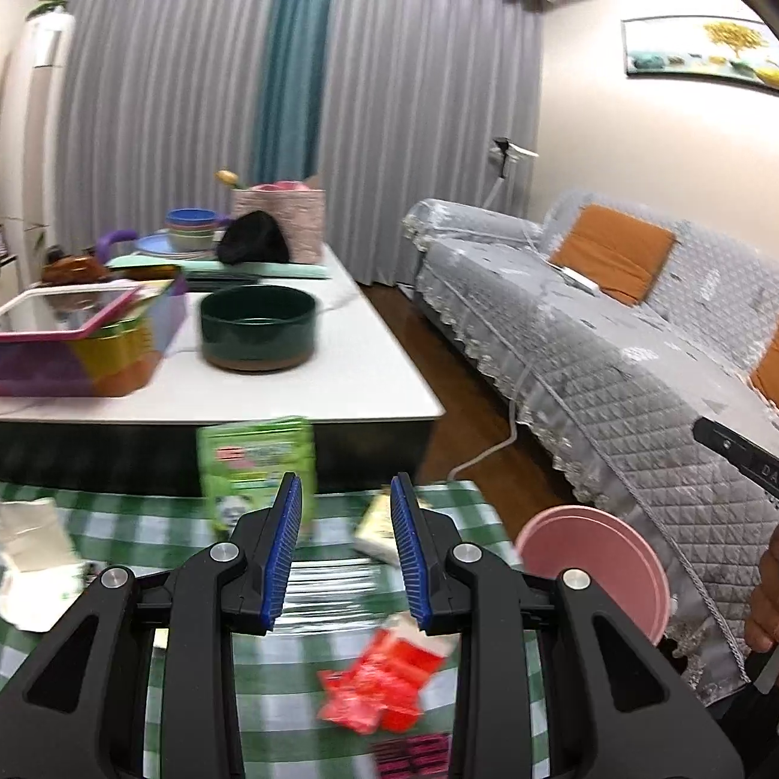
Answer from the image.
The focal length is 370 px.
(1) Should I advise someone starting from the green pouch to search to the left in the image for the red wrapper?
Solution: No.
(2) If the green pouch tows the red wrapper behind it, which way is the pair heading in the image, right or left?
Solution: Left.
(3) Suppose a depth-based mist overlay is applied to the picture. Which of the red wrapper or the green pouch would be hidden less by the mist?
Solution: The red wrapper.
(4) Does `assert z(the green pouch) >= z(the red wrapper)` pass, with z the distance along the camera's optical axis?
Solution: Yes.
